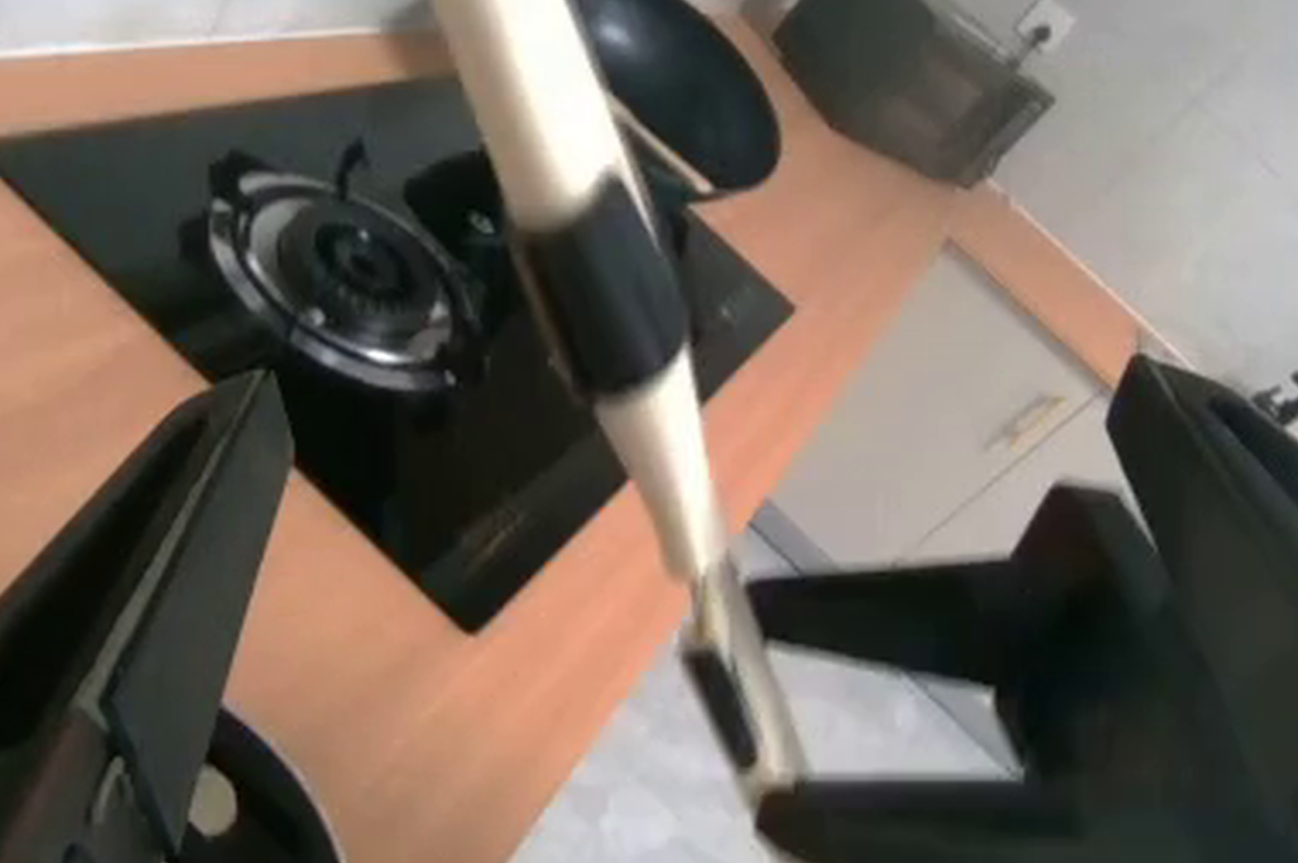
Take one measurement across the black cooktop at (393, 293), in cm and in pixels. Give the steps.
True size ~ 38.2 cm
Opposite edges: (207, 110), (605, 501)
Size in the image = sqrt((605 - 207)**2 + (501 - 110)**2) = 558 px
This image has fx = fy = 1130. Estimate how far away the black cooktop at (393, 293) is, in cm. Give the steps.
Distance from the camera = focal length * true size / size in the image = 1130 * 38.2 / 558 = 77.4 cm
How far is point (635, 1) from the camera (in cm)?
110.6
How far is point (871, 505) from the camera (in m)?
2.14
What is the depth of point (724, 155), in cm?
105.2
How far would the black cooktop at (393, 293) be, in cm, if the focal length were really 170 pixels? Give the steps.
Distance from the camera = focal length * true size / size in the image = 170 * 38.2 / 558 = 11.6 cm
